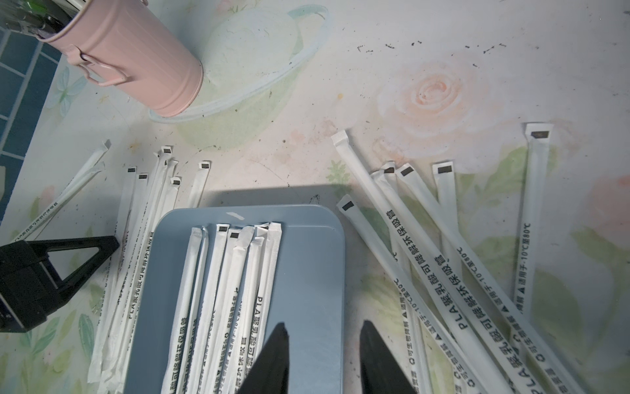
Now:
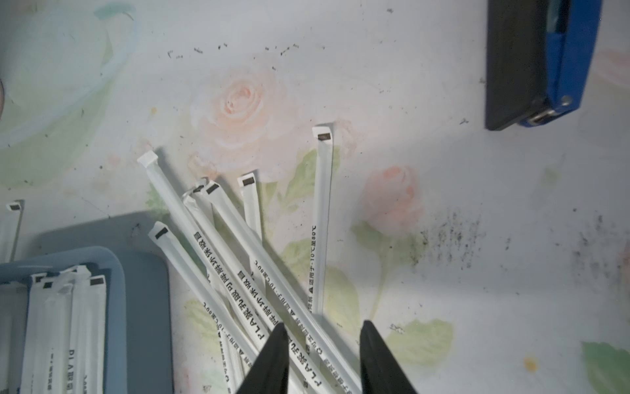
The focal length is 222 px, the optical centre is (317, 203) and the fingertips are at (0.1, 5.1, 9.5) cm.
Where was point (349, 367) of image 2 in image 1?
[580, 387]
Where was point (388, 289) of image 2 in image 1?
[623, 308]
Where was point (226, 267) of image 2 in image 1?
[423, 249]
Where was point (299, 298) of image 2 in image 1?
[507, 296]
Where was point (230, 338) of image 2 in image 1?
[425, 320]
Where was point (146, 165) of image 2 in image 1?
[335, 143]
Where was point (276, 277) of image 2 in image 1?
[482, 269]
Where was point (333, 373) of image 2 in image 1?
[559, 387]
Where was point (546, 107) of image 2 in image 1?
out of view
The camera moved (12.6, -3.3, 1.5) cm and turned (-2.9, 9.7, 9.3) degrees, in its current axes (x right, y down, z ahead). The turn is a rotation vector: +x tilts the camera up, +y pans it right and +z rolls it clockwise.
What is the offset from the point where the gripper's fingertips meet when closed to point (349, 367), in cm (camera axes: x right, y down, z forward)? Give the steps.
Match in image 1: (580, 387)
Lens distortion: small
Corrected for the turn = (580, 387) rotated by (2.9, -9.7, -9.3) degrees = (517, 308)
Parallax in x = 517 − 349 = 168 px
Pixels from centre = 517 − 317 = 200 px
Depth = (focal length × move right − pixels from centre × move ahead) ÷ parallax = (222 × 12.6 − 200 × 1.5) ÷ 168 = (2797.2 − 300) ÷ 168 = 2497.2 ÷ 168 = 14.9 cm
Right of the camera ≈ 2.2 cm
Down from the camera ≈ 10.2 cm
From the fingertips = (right, down, depth) − fingertips = (2.2, 10.2, 14.9) − (0.1, 5.1, 9.5) = (2.1, 5.1, 5.4) cm
Is that point where the fingertips would close? no
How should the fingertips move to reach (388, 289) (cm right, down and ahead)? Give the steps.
Match in image 1: (623, 308)
Lens distortion: small
Corrected for the turn = (623, 308) rotated by (2.9, -9.7, -9.3) degrees = (539, 239)
Parallax in x = 539 − 388 = 151 px
Pixels from centre = 539 − 317 = 222 px
Depth = (focal length × move right − pixels from centre × move ahead) ÷ parallax = (222 × 12.6 − 222 × 1.5) ÷ 151 = (2797.2 − 333) ÷ 151 = 2464.2 ÷ 151 = 16.3 cm
Right of the camera ≈ 5.2 cm
Down from the camera ≈ 5.9 cm
From the fingertips = (right, down, depth) − fingertips = (5.2, 5.9, 16.3) − (0.1, 5.1, 9.5) = (5.1, 0.8, 6.8) cm
Is that point where the fingertips would close? no
